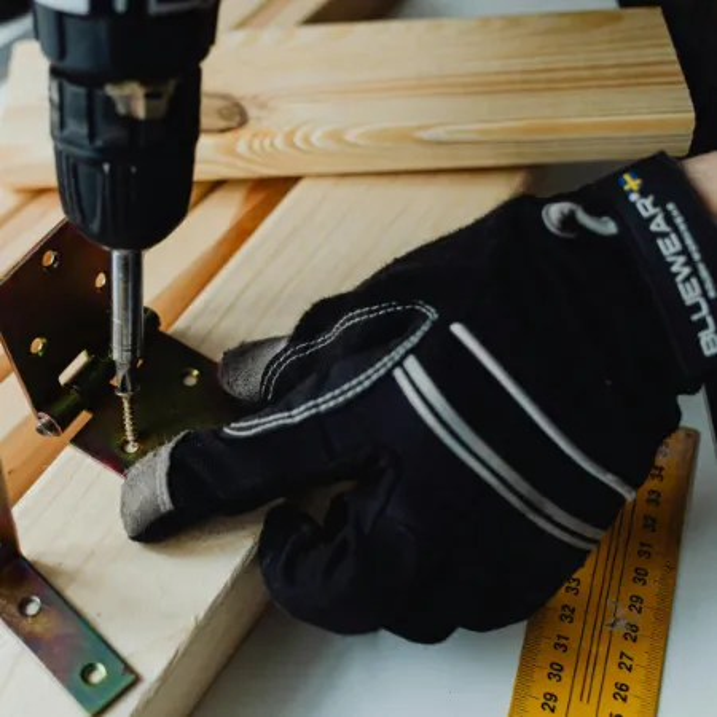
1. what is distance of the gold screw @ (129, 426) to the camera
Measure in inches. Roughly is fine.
18 in.
